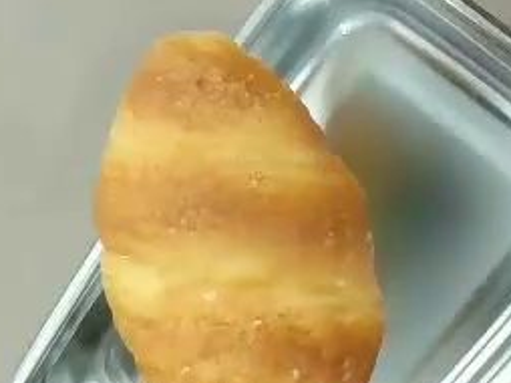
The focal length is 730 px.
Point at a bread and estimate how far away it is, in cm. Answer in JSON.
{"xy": [232, 220], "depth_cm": 10.5}
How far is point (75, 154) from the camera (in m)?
0.248
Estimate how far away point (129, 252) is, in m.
0.109
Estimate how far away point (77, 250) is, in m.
0.254
